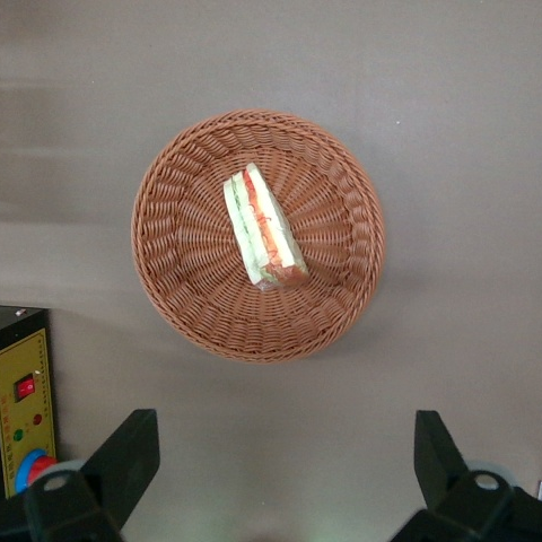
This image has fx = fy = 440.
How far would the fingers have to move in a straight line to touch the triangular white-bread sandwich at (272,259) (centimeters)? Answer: 28.1
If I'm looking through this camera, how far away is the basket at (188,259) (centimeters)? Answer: 54.9
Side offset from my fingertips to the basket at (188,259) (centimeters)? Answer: left 15.5
